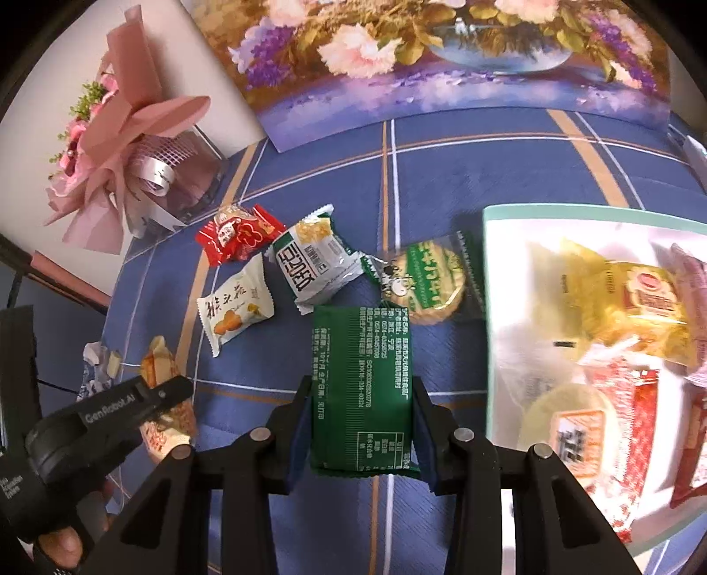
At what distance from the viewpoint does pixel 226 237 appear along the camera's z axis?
0.217 metres

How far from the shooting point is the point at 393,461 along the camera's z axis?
0.095m

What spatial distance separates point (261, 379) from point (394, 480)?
126mm

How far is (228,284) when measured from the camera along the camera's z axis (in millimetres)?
233

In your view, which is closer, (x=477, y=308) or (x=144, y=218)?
(x=477, y=308)

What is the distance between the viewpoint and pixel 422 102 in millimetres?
235

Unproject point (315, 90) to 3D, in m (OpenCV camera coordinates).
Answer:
(-0.049, -0.255, 0.234)

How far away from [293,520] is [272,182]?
34.9cm

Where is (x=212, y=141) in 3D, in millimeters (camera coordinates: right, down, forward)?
(-250, -291, 352)

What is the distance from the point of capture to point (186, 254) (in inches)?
12.61

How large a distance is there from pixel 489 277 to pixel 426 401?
7.9 cm

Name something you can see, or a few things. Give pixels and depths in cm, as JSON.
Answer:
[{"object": "green packet", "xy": [363, 389], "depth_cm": 10.3}]

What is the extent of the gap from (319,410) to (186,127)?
28.4cm

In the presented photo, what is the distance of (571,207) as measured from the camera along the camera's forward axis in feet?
0.415

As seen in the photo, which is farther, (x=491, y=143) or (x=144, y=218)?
(x=144, y=218)

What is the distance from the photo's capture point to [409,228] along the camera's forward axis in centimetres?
20.0

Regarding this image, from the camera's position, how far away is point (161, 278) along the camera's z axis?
0.333 m

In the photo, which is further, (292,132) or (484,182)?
(292,132)
